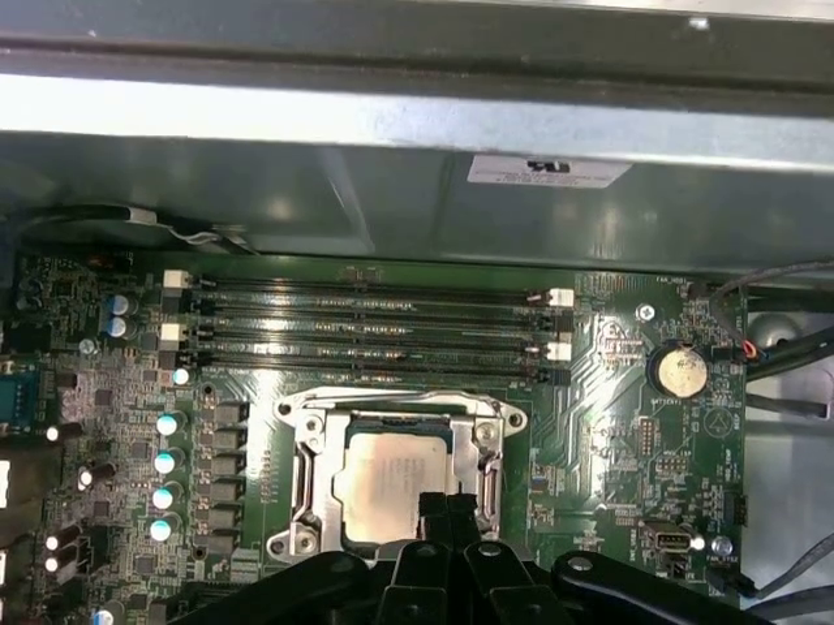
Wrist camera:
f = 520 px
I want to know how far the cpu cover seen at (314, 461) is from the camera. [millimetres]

Around 205 mm

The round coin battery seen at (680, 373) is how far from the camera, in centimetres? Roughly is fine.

Around 21 cm

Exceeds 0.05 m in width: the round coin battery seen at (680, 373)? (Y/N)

N

